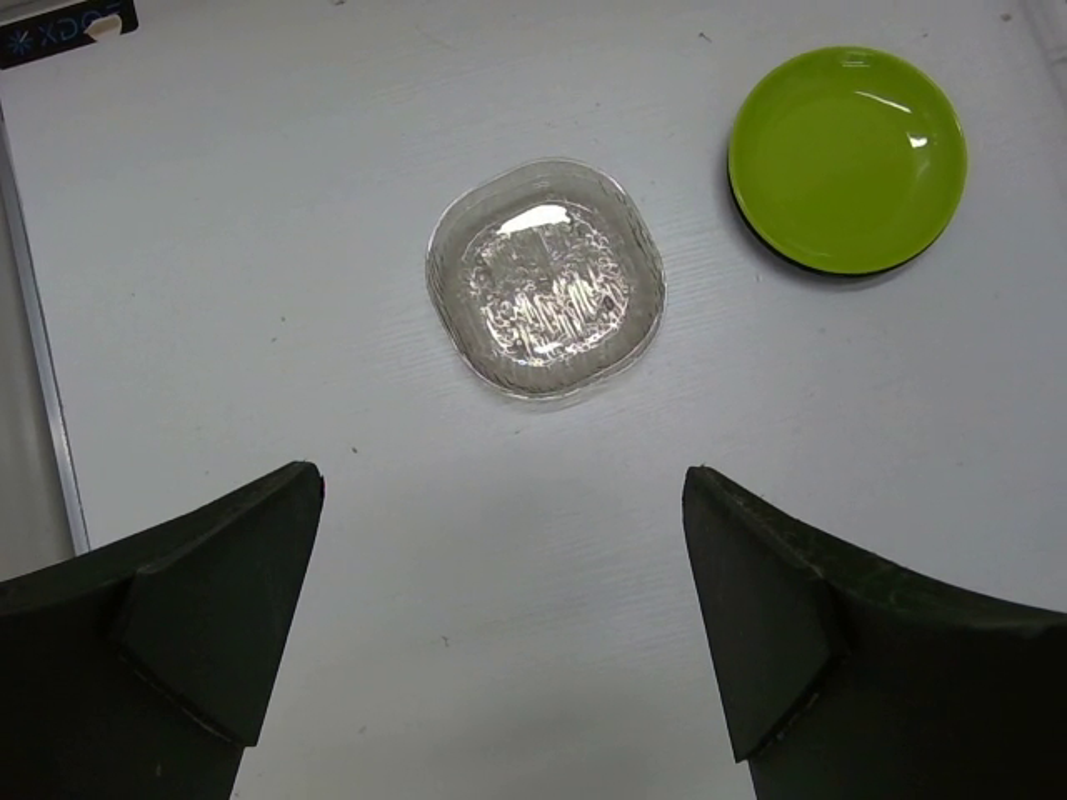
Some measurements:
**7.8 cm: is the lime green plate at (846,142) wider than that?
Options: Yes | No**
Yes

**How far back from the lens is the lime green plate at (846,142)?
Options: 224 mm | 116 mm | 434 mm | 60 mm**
434 mm

